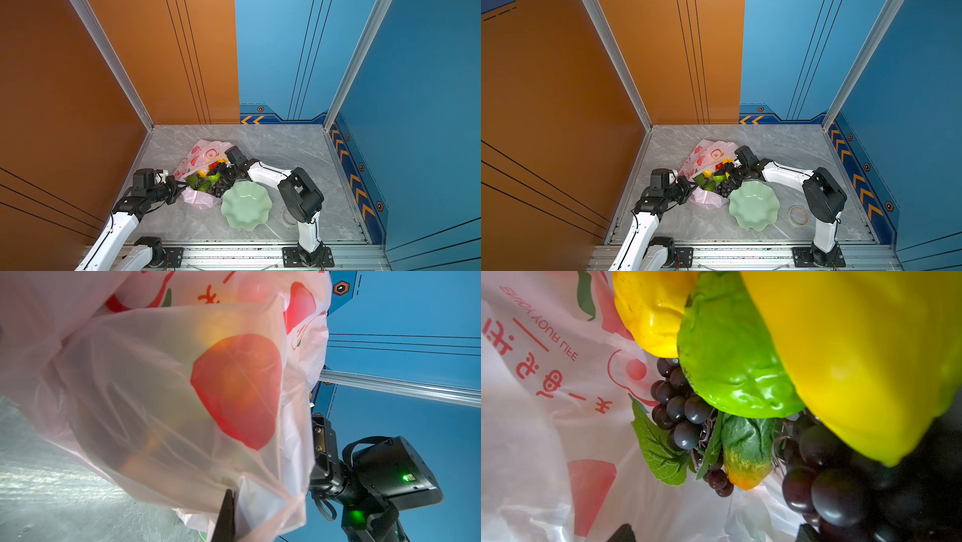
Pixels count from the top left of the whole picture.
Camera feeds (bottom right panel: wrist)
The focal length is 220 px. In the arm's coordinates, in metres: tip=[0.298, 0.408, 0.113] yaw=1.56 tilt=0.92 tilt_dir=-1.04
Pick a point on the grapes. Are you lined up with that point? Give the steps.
Grapes: at (838, 497)
Going straight down, the gripper lands at: (798, 457)
Offset right in the picture ≈ 0.022 m
Offset up in the picture ≈ 0.030 m (measured parallel to the ground, though from here the point appears below the landing spot)
Picture right, in the arm's axes = (cos(yaw), sin(yaw)) = (cos(1.56), sin(1.56)) = (0.011, 1.000)
Picture up, in the arm's axes = (-sin(yaw), cos(yaw)) = (-1.000, 0.011)
Move = offset right × picture right + offset up × picture up = 0.022 × (0.011, 1.000) + 0.030 × (-1.000, 0.011) = (-0.030, 0.022) m
Target = tip + move = (0.298, 0.408) + (-0.030, 0.022) = (0.268, 0.430) m
Length of the move = √((-0.030)² + 0.022²) = 0.037 m
Lined up (within 0.02 m)? 0.037 ≥ 0.02, so no
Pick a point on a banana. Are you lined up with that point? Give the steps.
Banana: at (871, 320)
Going straight down, the gripper lands at: (798, 457)
Offset right in the picture ≈ 0.003 m
Offset up in the picture ≈ 0.080 m
Picture right, in the arm's axes = (cos(yaw), sin(yaw)) = (cos(1.56), sin(1.56)) = (0.011, 1.000)
Picture up, in the arm's axes = (-sin(yaw), cos(yaw)) = (-1.000, 0.011)
Move = offset right × picture right + offset up × picture up = 0.003 × (0.011, 1.000) + 0.080 × (-1.000, 0.011) = (-0.080, 0.004) m
Target = tip + move = (0.298, 0.408) + (-0.080, 0.004) = (0.218, 0.412) m
Length of the move = √((-0.080)² + 0.004²) = 0.080 m
Lined up (within 0.02 m)? 0.080 ≥ 0.02, so no
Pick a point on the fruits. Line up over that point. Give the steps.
Fruits: at (728, 354)
Going straight down, the gripper lands at: (798, 457)
Offset right in the picture ≈ -0.031 m
Offset up in the picture ≈ 0.057 m
Picture right, in the arm's axes = (cos(yaw), sin(yaw)) = (cos(1.56), sin(1.56)) = (0.011, 1.000)
Picture up, in the arm's axes = (-sin(yaw), cos(yaw)) = (-1.000, 0.011)
Move = offset right × picture right + offset up × picture up = -0.031 × (0.011, 1.000) + 0.057 × (-1.000, 0.011) = (-0.057, -0.030) m
Target = tip + move = (0.298, 0.408) + (-0.057, -0.030) = (0.241, 0.378) m
Length of the move = √((-0.057)² + (-0.030)²) = 0.064 m
Lined up before the move (within 0.02 m)? 0.064 ≥ 0.02, so no
